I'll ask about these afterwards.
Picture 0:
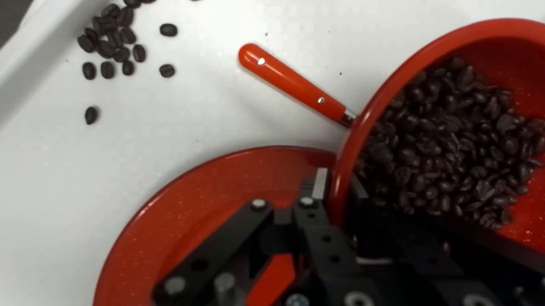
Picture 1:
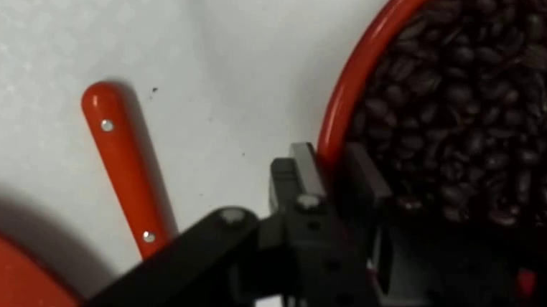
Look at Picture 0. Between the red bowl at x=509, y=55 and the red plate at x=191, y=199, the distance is 19.8 centimetres.
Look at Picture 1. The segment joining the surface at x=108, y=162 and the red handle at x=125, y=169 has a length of 0.7 centimetres.
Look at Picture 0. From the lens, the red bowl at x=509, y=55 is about 15.7 centimetres away.
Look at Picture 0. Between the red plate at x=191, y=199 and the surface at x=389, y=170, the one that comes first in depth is the surface at x=389, y=170.
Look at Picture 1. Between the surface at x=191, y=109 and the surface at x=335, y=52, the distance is 6.4 centimetres.
